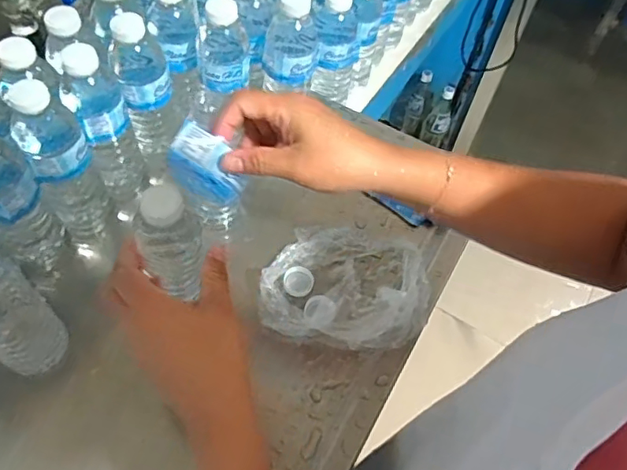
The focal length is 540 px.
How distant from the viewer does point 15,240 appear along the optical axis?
1.681 feet

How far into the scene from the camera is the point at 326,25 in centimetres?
69.4

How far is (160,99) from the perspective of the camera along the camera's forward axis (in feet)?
1.859

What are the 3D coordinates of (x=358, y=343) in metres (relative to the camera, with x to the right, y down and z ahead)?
(0.044, 0.107, 0.530)

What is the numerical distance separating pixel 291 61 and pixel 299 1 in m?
0.060

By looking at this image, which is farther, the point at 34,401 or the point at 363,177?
the point at 34,401

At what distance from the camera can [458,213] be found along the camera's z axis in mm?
412

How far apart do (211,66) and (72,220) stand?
0.222 metres

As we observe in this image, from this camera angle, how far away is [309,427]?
489mm

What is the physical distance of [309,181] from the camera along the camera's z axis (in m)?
0.384

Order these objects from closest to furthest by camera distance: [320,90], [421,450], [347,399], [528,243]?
[421,450] → [528,243] → [347,399] → [320,90]

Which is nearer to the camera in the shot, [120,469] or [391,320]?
[120,469]

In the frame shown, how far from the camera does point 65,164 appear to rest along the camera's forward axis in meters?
0.505

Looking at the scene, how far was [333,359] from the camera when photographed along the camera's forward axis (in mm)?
540

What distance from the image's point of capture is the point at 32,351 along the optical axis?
18.49 inches

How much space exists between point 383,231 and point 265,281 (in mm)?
147

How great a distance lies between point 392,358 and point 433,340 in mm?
1026

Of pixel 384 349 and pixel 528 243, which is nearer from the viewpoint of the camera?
pixel 528 243

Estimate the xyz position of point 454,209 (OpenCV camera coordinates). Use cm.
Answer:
(10.7, -2.0, 40.8)

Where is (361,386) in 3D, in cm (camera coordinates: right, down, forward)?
(4.5, 14.3, 50.9)

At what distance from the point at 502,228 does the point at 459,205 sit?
2.00 inches

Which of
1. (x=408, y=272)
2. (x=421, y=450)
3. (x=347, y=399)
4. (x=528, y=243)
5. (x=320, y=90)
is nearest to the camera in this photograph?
(x=421, y=450)

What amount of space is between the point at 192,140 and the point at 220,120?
0.083 ft
